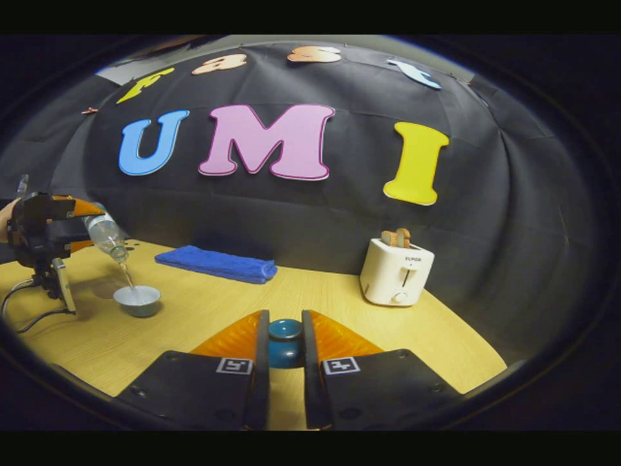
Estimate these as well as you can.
**In this picture, how far from the camera is the surface at (365, 284)?**
Approx. 478 mm.

**How far away from the viewer does the surface at (357, 271) sit?**
Approx. 623 mm.

**What's the spatial distance between the surface at (325, 248) and the surface at (357, 271)?**
Approx. 133 mm.

